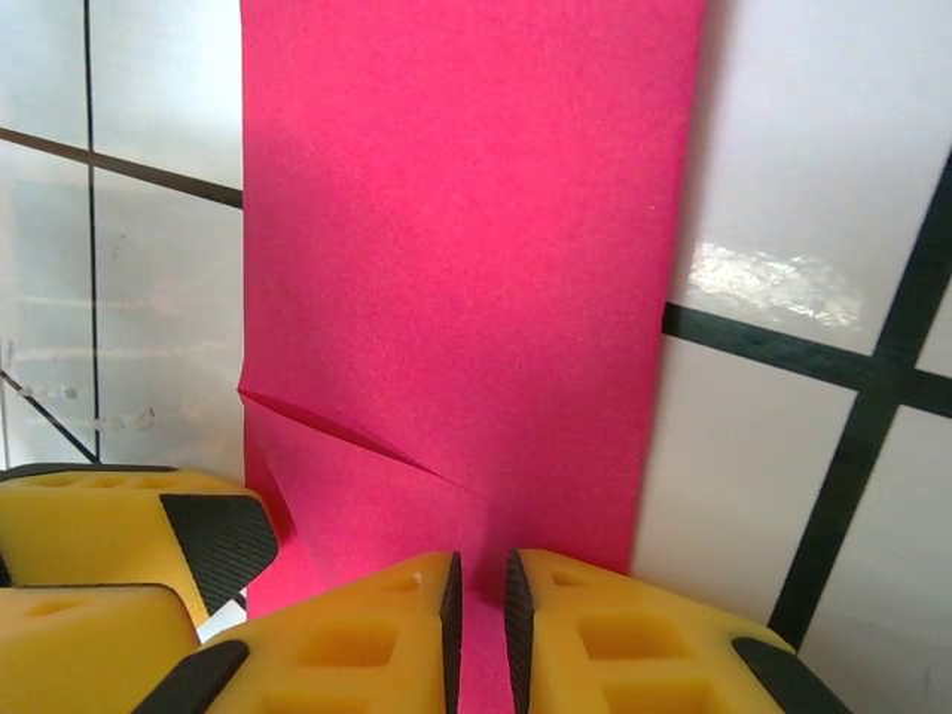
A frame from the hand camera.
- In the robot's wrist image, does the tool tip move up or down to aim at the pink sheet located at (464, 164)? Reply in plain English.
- Going by the hand-eye camera, the hand must shift toward the pink sheet up.
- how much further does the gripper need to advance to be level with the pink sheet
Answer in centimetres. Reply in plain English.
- Measured along the approach axis, the fingertips are short of the pink sheet by 2.3 cm.
